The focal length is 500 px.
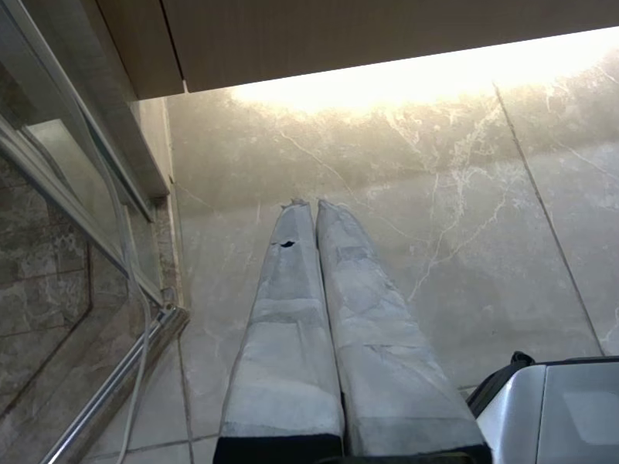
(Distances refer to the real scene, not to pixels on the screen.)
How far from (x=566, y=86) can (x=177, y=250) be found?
701 millimetres

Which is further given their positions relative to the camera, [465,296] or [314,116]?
[314,116]

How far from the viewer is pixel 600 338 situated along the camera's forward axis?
730 millimetres

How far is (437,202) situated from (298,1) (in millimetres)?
398

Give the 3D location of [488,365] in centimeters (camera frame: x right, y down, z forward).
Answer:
(24.1, 18.3, 70.6)

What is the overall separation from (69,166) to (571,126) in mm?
781

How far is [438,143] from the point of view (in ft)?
2.753

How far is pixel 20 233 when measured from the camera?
2.331ft

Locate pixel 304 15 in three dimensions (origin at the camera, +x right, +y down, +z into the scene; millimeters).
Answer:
(-9, -229, 535)

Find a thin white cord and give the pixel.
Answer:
(142, 362)

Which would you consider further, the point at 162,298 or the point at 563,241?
the point at 563,241

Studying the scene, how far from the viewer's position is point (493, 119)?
2.820 feet

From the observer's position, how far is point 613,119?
0.868 m

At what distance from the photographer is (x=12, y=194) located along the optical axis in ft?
2.413

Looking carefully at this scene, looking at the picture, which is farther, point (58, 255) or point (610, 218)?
point (610, 218)

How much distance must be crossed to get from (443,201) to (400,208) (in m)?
0.069

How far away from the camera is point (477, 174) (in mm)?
820

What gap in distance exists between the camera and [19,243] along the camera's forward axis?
2.309ft
